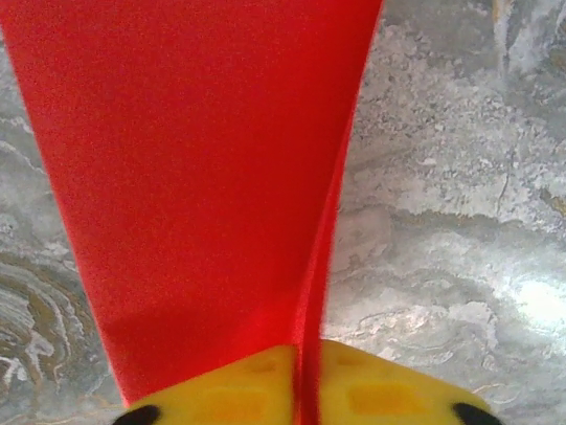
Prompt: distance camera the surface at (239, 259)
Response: From where the picture was taken, the surface at (239, 259) is about 0.117 m away.

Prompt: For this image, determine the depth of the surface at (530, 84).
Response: As far as I can tell, the surface at (530, 84) is 0.103 m from the camera.

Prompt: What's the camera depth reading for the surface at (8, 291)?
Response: The estimated depth of the surface at (8, 291) from the camera is 0.122 m.

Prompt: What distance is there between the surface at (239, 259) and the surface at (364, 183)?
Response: The direct distance between the surface at (239, 259) and the surface at (364, 183) works out to 0.041 m.

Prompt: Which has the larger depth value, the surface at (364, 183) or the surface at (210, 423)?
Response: Of the surface at (364, 183) and the surface at (210, 423), the camera is farther from the surface at (364, 183).

